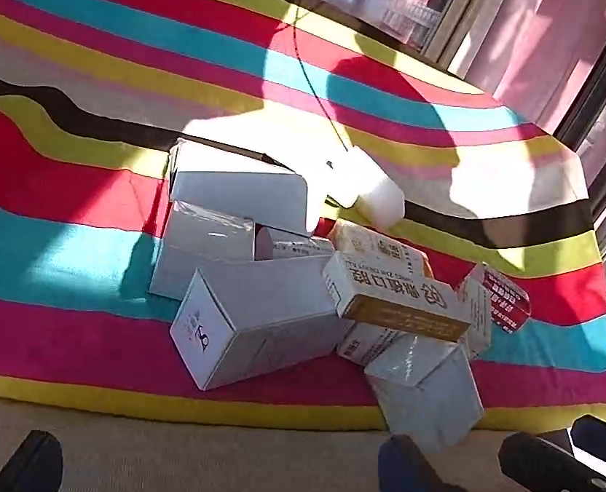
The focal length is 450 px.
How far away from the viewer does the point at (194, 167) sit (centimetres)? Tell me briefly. The point at (194, 167) appears at a camera distance of 23.3 cm.
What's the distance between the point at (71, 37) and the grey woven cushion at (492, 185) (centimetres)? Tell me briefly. This photo doesn't show any grey woven cushion.
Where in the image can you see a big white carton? (256, 322)
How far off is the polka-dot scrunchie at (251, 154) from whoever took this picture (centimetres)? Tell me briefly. This photo doesn't show any polka-dot scrunchie.
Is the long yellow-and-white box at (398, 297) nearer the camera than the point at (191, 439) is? Nope.
